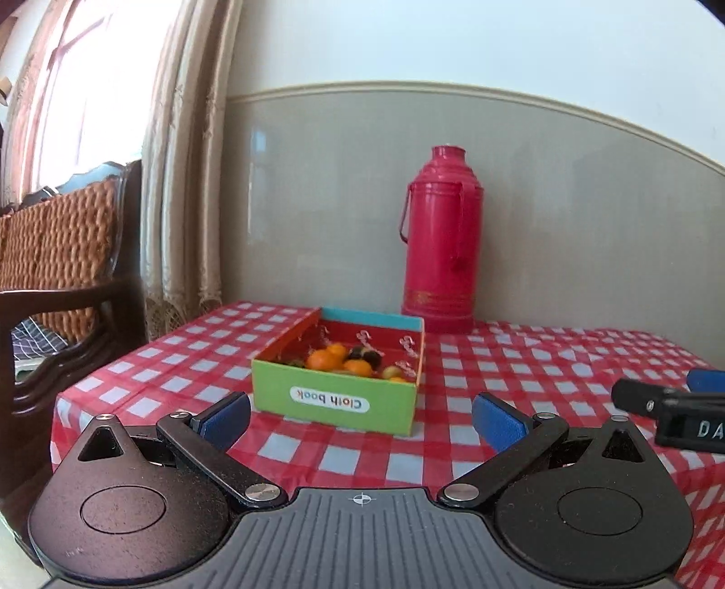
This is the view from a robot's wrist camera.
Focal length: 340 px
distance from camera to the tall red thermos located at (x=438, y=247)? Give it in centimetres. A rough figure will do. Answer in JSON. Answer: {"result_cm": 54}
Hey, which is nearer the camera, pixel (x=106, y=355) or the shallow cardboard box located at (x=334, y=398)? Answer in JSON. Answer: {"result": "shallow cardboard box located at (x=334, y=398)"}
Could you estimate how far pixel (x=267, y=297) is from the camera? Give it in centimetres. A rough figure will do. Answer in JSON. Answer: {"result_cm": 76}
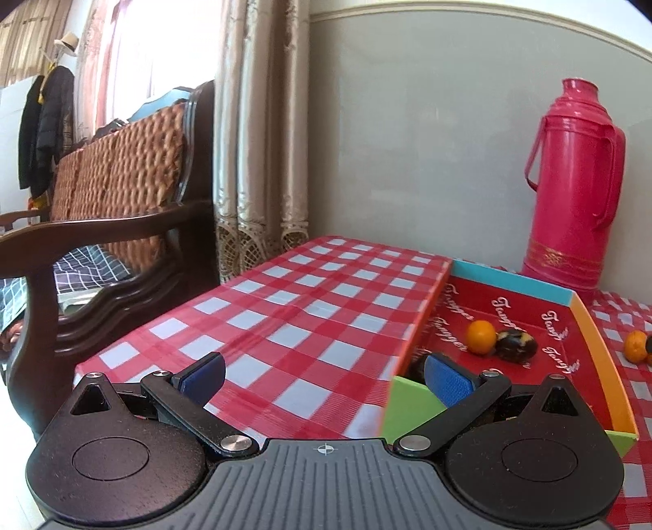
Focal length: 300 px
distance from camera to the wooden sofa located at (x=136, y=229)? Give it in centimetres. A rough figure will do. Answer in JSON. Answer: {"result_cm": 47}
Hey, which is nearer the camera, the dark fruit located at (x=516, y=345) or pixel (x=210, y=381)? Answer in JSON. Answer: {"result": "pixel (x=210, y=381)"}
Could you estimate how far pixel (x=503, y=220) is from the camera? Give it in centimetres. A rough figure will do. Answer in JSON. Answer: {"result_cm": 46}
